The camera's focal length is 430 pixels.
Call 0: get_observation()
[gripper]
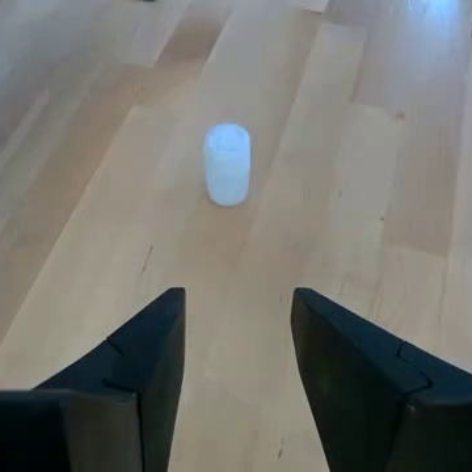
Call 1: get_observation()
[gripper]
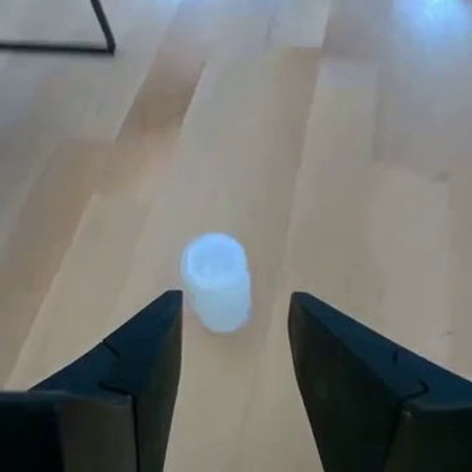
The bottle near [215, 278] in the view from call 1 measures 33 mm across.
